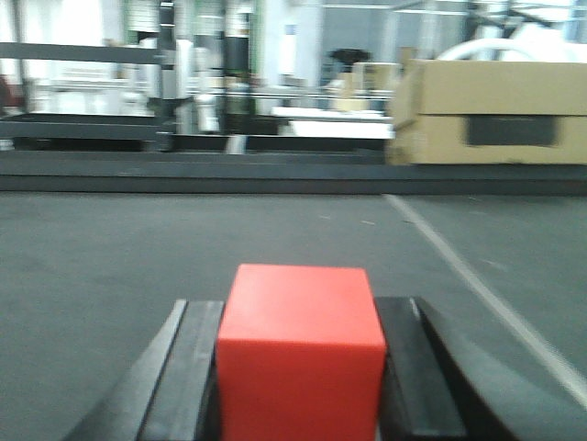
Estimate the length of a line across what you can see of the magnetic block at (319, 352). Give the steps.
Real size ~ 3.4 cm
Edge pixels: (216, 352), (384, 352)
Size in pixels = 384 - 216 = 168 px
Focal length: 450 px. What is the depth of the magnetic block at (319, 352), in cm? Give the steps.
Depth = focal length * real size / size in pixels = 450 * 3.4 / 168 = 9.1 cm
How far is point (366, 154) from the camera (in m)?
1.573
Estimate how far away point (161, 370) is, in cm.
8.7
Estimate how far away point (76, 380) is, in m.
0.484
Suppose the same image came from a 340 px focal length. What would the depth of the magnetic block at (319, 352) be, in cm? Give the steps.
Depth = focal length * real size / size in pixels = 340 * 3.4 / 168 = 6.9 cm
